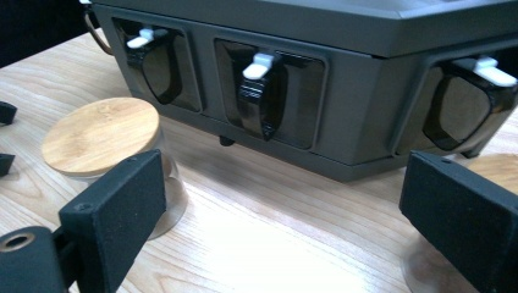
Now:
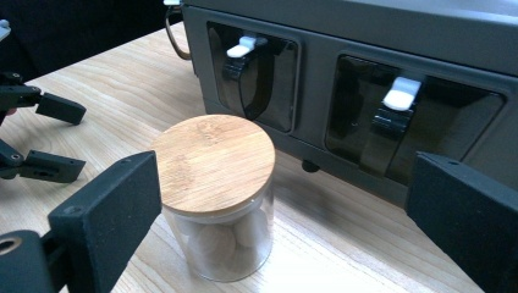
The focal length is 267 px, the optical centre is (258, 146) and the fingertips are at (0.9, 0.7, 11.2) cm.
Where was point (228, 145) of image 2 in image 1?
[120, 121]
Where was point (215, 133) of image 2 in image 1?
[111, 112]
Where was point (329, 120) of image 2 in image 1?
[223, 96]
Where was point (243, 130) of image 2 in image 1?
[136, 108]
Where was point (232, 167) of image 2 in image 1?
[119, 137]
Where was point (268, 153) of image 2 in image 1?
[151, 123]
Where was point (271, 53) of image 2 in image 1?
[169, 42]
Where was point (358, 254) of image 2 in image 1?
[258, 207]
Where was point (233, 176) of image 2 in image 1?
[119, 143]
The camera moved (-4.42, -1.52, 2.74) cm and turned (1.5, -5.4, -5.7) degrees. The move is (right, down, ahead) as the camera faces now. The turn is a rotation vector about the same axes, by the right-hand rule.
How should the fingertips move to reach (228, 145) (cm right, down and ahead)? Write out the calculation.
In image 1: (120, 121)
Lens distortion: small
Corrected for the turn = (120, 121) rotated by (-1.5, 5.4, 5.7) degrees = (153, 117)
Parallax in x = 153 − 228 = -75 px
Pixels from centre = 153 − 258 = -105 px
Depth = (focal length × move right − pixels from centre × move ahead) / parallax = (267 × (-4.42) − (-105) × 2.74) / (-75) = (-1180.14 − (-287.7)) / (-75) = -892.44 / (-75) = 11.9 cm
Right of the camera = (x − centre x) × depth / focal length = (228 − 258) × 11.9 / 267 = -1.3 cm
Down from the camera = (y − centre y) × depth / focal length = (145 − 146) × 11.9 / 267 = 0.0 cm
Offset = (right, down, depth) − fingertips = (-1.3, 0.0, 11.9) − (0.9, 0.7, 11.2) = (-2.2, -0.7, 0.7) cm
Between the fingers? maybe
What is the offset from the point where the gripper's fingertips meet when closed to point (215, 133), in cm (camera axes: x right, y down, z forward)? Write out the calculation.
In image 1: (111, 112)
Lens distortion: small
Corrected for the turn = (111, 112) rotated by (-1.5, 5.4, 5.7) degrees = (146, 108)
Parallax in x = 146 − 215 = -69 px
Pixels from centre = 146 − 258 = -112 px
Depth = (focal length × move right − pixels from centre × move ahead) / parallax = (267 × (-4.42) − (-112) × 2.74) / (-69) = (-1180.14 − (-306.88)) / (-69) = -873.26 / (-69) = 12.7 cm
Right of the camera = (x − centre x) × depth / focal length = (215 − 258) × 12.7 / 267 = -2.0 cm
Down from the camera = (y − centre y) × depth / focal length = (133 − 146) × 12.7 / 267 = -0.6 cm
Offset = (right, down, depth) − fingertips = (-2.0, -0.6, 12.7) − (0.9, 0.7, 11.2) = (-2.9, -1.3, 1.5) cm
Between the fingers? no
